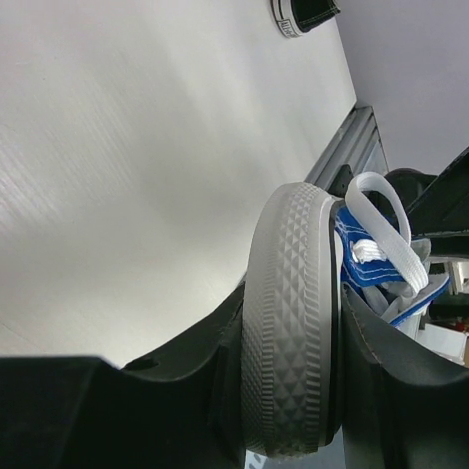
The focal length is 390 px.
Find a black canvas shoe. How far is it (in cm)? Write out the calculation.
Position in the image: (299, 17)
Edges: (275, 19), (330, 19)
Apparent span = 330 - 275 = 55 px
Real span ≈ 6.6 cm
Depth = focal length * real span / apparent span = 390 * 6.6 / 55 = 46.8 cm
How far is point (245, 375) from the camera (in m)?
0.108
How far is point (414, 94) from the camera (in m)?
0.735
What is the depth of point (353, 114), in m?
0.750
